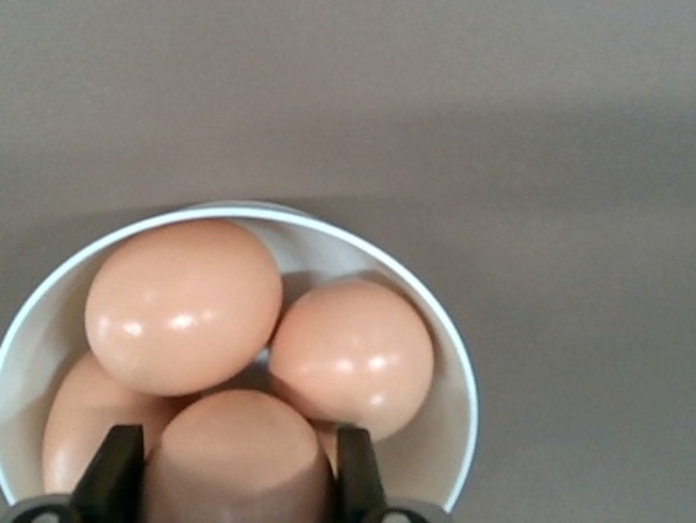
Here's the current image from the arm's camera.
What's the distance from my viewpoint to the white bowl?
Around 7.0 in
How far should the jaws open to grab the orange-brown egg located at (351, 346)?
Around 1.5 in
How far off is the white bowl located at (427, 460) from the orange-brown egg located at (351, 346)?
Around 1.7 in
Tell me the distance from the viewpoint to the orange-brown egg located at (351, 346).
Around 6.3 in
